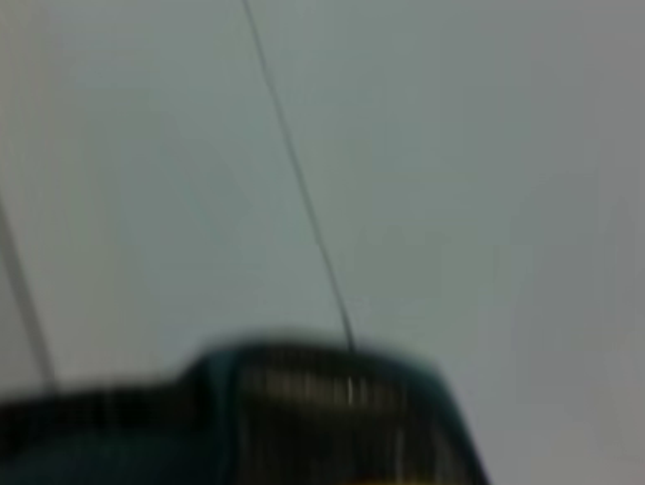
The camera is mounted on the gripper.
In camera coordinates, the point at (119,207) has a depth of 99.3 centimetres.
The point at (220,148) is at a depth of 80.1 centimetres.
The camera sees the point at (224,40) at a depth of 74.9 centimetres.
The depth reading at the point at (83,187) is 105.1 centimetres.
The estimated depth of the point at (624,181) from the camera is 51.0 centimetres.
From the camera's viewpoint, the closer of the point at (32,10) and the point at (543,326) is the point at (543,326).
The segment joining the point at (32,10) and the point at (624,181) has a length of 70.4 centimetres.
